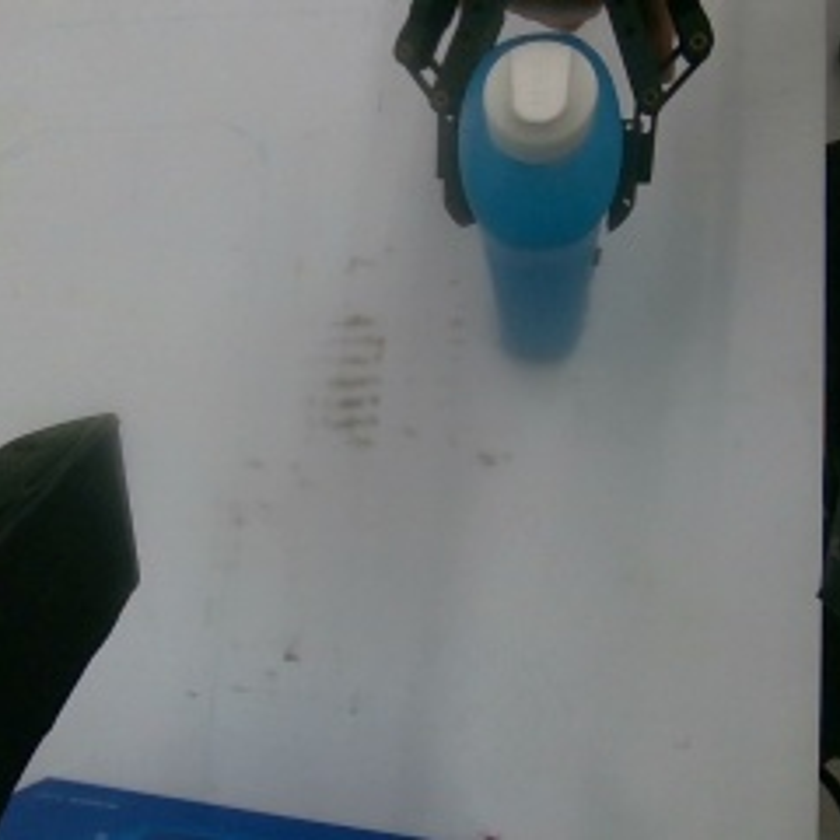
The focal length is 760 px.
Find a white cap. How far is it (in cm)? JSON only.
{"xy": [544, 78], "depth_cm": 21.2}
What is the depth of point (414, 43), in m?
0.28
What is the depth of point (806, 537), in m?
0.36
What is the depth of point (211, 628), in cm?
40.4
